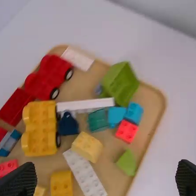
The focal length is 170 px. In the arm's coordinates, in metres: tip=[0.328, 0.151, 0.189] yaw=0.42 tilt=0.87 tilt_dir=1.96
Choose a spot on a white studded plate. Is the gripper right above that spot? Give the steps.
White studded plate: pixel (85, 177)
Going straight down, the gripper lands at: (102, 179)
Offset right in the picture ≈ -0.030 m
Offset up in the picture ≈ 0.005 m
Picture right, in the arm's axes = (cos(yaw), sin(yaw)) = (cos(0.42), sin(0.42)) = (0.913, 0.408)
Picture up, in the arm's axes = (-sin(yaw), cos(yaw)) = (-0.408, 0.913)
Move = offset right · picture right + offset up · picture up = -0.030 · (0.913, 0.408) + 0.005 · (-0.408, 0.913) = (-0.029, -0.008) m
New position = tip + move = (0.328, 0.151) + (-0.029, -0.008) = (0.299, 0.143) m
Length of the move = √((-0.029)² + (-0.008)²) = 0.030 m
Lined up (within 0.02 m)? 0.030 ≥ 0.02, so no
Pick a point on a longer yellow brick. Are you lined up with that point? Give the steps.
Longer yellow brick: pixel (62, 192)
Going straight down, the gripper lands at: (102, 179)
Offset right in the picture ≈ -0.063 m
Offset up in the picture ≈ -0.018 m
Picture right, in the arm's axes = (cos(yaw), sin(yaw)) = (cos(0.42), sin(0.42)) = (0.913, 0.408)
Picture up, in the arm's axes = (-sin(yaw), cos(yaw)) = (-0.408, 0.913)
Move = offset right · picture right + offset up · picture up = -0.063 · (0.913, 0.408) + (-0.018) · (-0.408, 0.913) = (-0.050, -0.042) m
New position = tip + move = (0.328, 0.151) + (-0.050, -0.042) = (0.278, 0.109) m
Length of the move = √((-0.050)² + (-0.042)²) = 0.065 m
Lined up (within 0.02 m)? 0.065 ≥ 0.02, so no
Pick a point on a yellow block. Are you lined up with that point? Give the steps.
Yellow block: pixel (87, 147)
Going straight down, the gripper lands at: (102, 179)
Offset right in the picture ≈ -0.025 m
Offset up in the picture ≈ 0.049 m
Picture right, in the arm's axes = (cos(yaw), sin(yaw)) = (cos(0.42), sin(0.42)) = (0.913, 0.408)
Picture up, in the arm's axes = (-sin(yaw), cos(yaw)) = (-0.408, 0.913)
Move = offset right · picture right + offset up · picture up = -0.025 · (0.913, 0.408) + 0.049 · (-0.408, 0.913) = (-0.043, 0.035) m
New position = tip + move = (0.328, 0.151) + (-0.043, 0.035) = (0.285, 0.186) m
Length of the move = √((-0.043)² + 0.035²) = 0.055 m
Lined up (within 0.02 m)? 0.055 ≥ 0.02, so no
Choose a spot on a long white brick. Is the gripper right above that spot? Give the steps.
Long white brick: pixel (85, 105)
Going straight down, the gripper lands at: (102, 179)
Offset right in the picture ≈ -0.031 m
Offset up in the picture ≈ 0.119 m
Picture right, in the arm's axes = (cos(yaw), sin(yaw)) = (cos(0.42), sin(0.42)) = (0.913, 0.408)
Picture up, in the arm's axes = (-sin(yaw), cos(yaw)) = (-0.408, 0.913)
Move = offset right · picture right + offset up · picture up = -0.031 · (0.913, 0.408) + 0.119 · (-0.408, 0.913) = (-0.077, 0.096) m
New position = tip + move = (0.328, 0.151) + (-0.077, 0.096) = (0.251, 0.247) m
Length of the move = √((-0.077)² + 0.096²) = 0.123 m
Lined up (within 0.02 m)? 0.123 ≥ 0.02, so no
